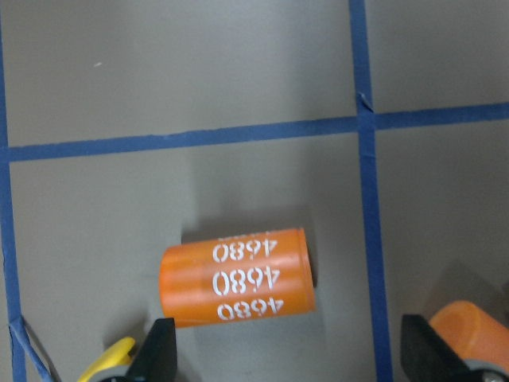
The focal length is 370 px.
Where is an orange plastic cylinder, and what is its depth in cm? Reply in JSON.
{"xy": [253, 276], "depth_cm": 18.8}
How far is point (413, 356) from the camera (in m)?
0.133
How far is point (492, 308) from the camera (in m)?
0.221
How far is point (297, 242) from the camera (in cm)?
19.1
